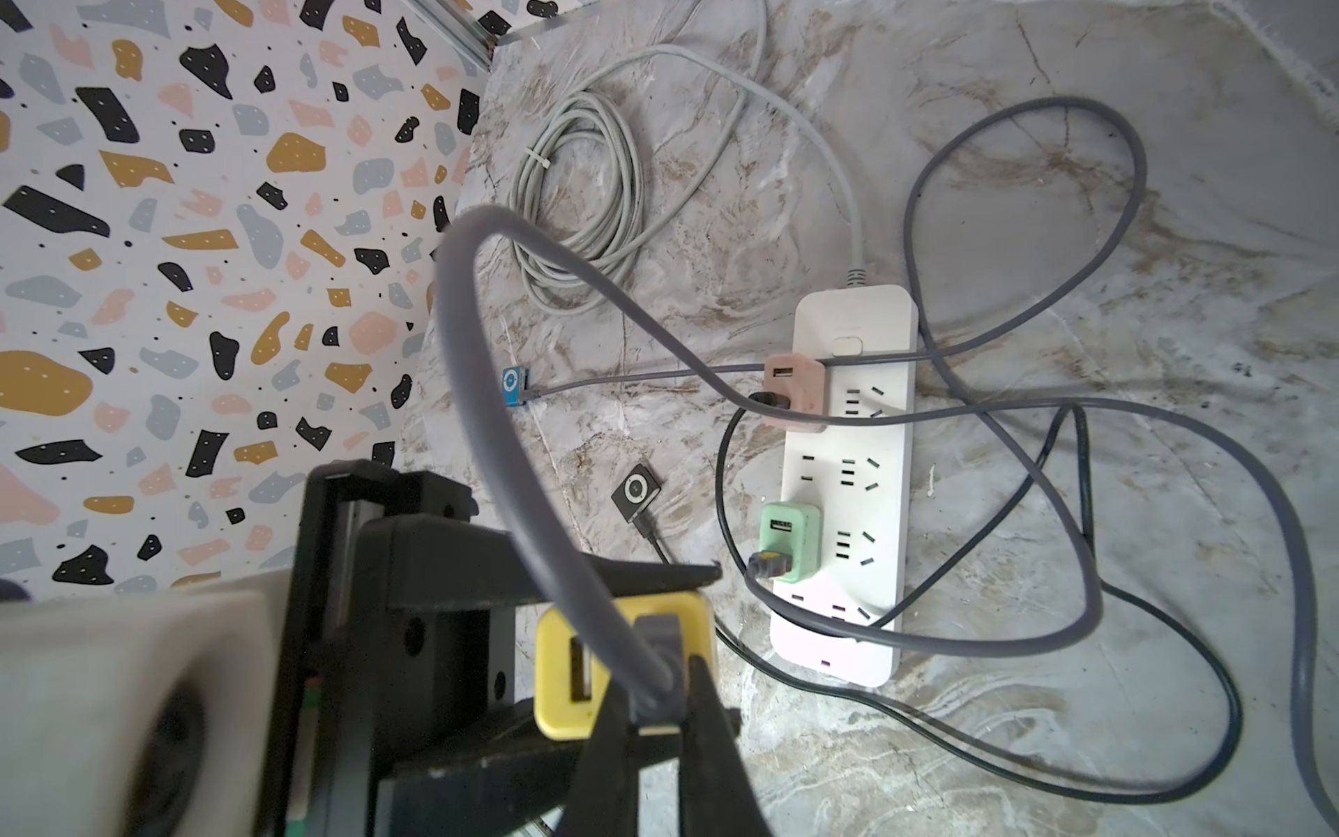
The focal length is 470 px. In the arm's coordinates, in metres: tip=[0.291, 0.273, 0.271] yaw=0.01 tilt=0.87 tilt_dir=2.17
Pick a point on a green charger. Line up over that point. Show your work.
Green charger: at (789, 539)
Where the gripper would land: (875, 584)
Gap right in the picture ≈ -0.035 m
Gap up in the picture ≈ 0.024 m
Picture right, in the arm's axes = (cos(yaw), sin(yaw)) = (cos(0.01), sin(0.01)) = (1.000, 0.010)
Picture up, in the arm's axes = (-sin(yaw), cos(yaw)) = (-0.010, 1.000)
Move = gap right × picture right + gap up × picture up = -0.035 × (1.000, 0.010) + 0.024 × (-0.010, 1.000) = (-0.035, 0.024) m
New position = tip + move = (0.291, 0.273) + (-0.035, 0.024) = (0.256, 0.297) m
Length of the move = √((-0.035)² + 0.024²) = 0.042 m
Already lined up (within 0.02 m)? 0.042 ≥ 0.02, so no
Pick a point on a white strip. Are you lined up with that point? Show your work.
White strip: at (881, 464)
Where the gripper would land: (875, 584)
Gap right in the picture ≈ 0.010 m
Gap up in the picture ≈ 0.066 m
Picture right, in the arm's axes = (cos(yaw), sin(yaw)) = (cos(0.01), sin(0.01)) = (1.000, 0.010)
Picture up, in the arm's axes = (-sin(yaw), cos(yaw)) = (-0.010, 1.000)
Move = gap right × picture right + gap up × picture up = 0.010 × (1.000, 0.010) + 0.066 × (-0.010, 1.000) = (0.009, 0.066) m
New position = tip + move = (0.291, 0.273) + (0.009, 0.066) = (0.300, 0.339) m
Length of the move = √(0.009² + 0.066²) = 0.067 m
Lined up (within 0.02 m)? 0.067 ≥ 0.02, so no
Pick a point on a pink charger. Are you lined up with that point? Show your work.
Pink charger: at (793, 381)
Where the gripper would land: (875, 584)
Gap right in the picture ≈ -0.026 m
Gap up in the picture ≈ 0.108 m
Picture right, in the arm's axes = (cos(yaw), sin(yaw)) = (cos(0.01), sin(0.01)) = (1.000, 0.010)
Picture up, in the arm's axes = (-sin(yaw), cos(yaw)) = (-0.010, 1.000)
Move = gap right × picture right + gap up × picture up = -0.026 × (1.000, 0.010) + 0.108 × (-0.010, 1.000) = (-0.027, 0.108) m
New position = tip + move = (0.291, 0.273) + (-0.027, 0.108) = (0.264, 0.381) m
Length of the move = √((-0.027)² + 0.108²) = 0.111 m
Lined up (within 0.02 m)? 0.111 ≥ 0.02, so no
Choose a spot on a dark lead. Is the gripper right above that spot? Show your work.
Dark lead: at (645, 524)
Where the gripper would land: (875, 584)
Gap right in the picture ≈ -0.181 m
Gap up in the picture ≈ 0.033 m
Picture right, in the arm's axes = (cos(yaw), sin(yaw)) = (cos(0.01), sin(0.01)) = (1.000, 0.010)
Picture up, in the arm's axes = (-sin(yaw), cos(yaw)) = (-0.010, 1.000)
Move = gap right × picture right + gap up × picture up = -0.181 × (1.000, 0.010) + 0.033 × (-0.010, 1.000) = (-0.181, 0.031) m
New position = tip + move = (0.291, 0.273) + (-0.181, 0.031) = (0.110, 0.304) m
Length of the move = √((-0.181)² + 0.031²) = 0.184 m
Lined up (within 0.02 m)? 0.184 ≥ 0.02, so no
